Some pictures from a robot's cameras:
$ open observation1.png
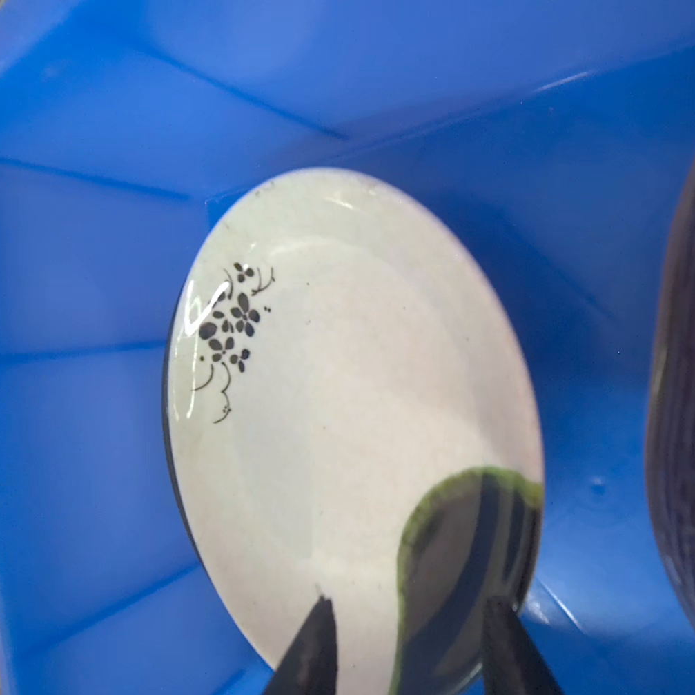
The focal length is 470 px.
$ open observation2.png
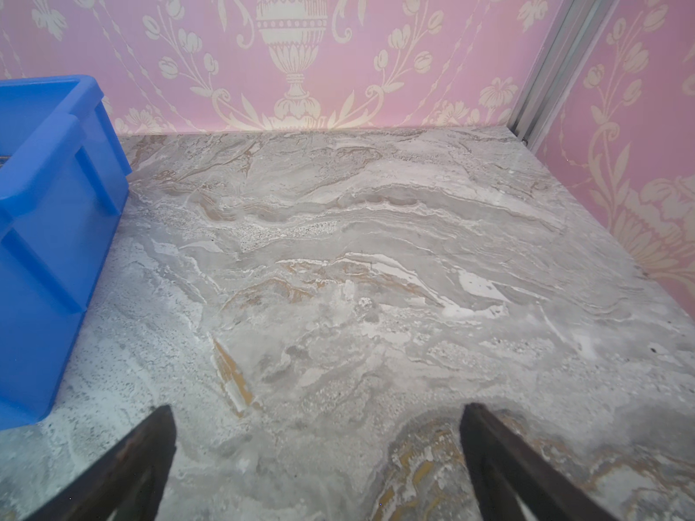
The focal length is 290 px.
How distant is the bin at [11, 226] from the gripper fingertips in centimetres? 16.8
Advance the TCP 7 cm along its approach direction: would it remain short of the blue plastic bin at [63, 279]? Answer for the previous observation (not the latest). Yep.
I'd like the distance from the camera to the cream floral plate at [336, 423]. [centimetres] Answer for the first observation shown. 16.1
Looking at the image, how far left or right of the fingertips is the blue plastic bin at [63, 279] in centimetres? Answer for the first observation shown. 12.4 left
